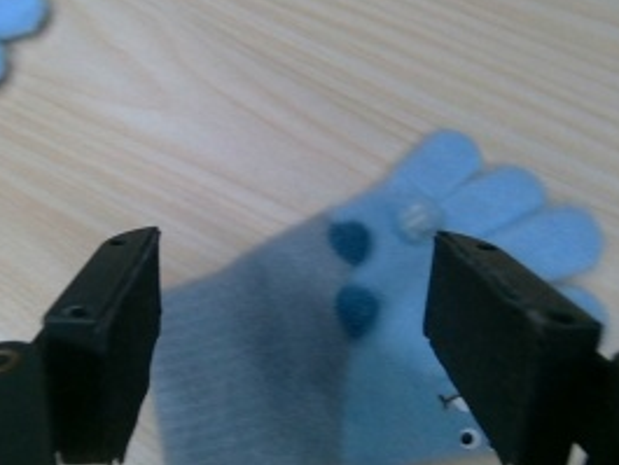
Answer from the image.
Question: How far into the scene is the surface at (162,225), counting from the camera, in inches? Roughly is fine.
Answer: about 6 inches

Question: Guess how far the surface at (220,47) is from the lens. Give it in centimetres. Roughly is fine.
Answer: about 18 centimetres

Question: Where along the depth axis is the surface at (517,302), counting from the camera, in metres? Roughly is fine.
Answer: about 0.08 metres

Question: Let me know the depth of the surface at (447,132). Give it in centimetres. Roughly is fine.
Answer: about 17 centimetres

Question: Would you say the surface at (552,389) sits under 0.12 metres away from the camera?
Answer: yes

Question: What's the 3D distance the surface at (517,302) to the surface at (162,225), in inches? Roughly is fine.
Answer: about 4 inches

